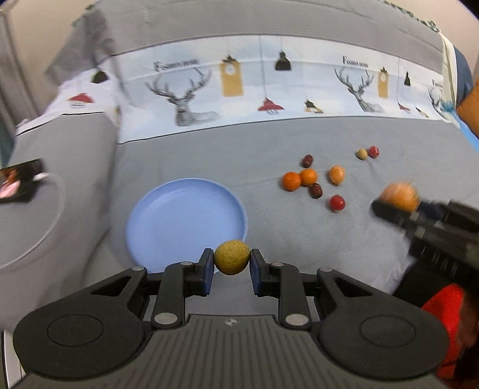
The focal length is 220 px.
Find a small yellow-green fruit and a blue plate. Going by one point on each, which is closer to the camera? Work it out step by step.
Small yellow-green fruit: at (232, 254), depth: about 13.6 cm
Blue plate: at (187, 216), depth: about 37.6 cm
Compare the depths: 13.6 < 37.6
Answer: small yellow-green fruit
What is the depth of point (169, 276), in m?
0.09
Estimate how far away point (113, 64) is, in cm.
48.1
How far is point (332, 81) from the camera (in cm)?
62.8
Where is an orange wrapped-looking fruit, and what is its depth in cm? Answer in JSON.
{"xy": [401, 195], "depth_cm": 15.6}
